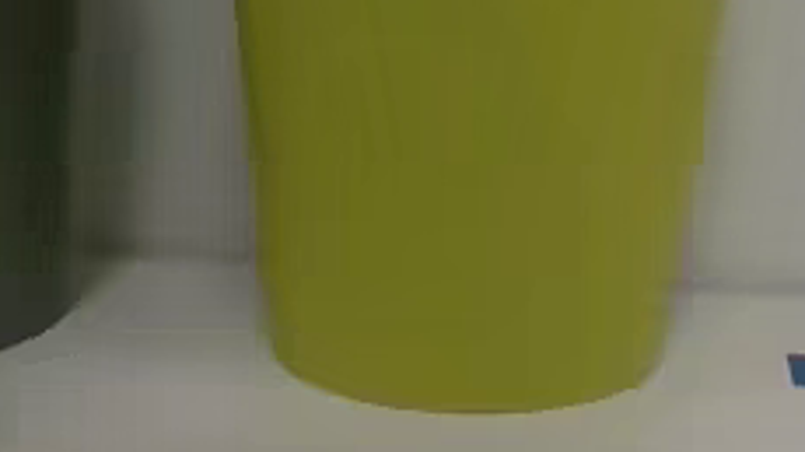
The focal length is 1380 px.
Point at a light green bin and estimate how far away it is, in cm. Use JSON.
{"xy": [477, 19], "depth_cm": 43.4}
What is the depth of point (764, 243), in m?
0.64
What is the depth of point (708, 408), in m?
0.50
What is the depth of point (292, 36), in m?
0.46
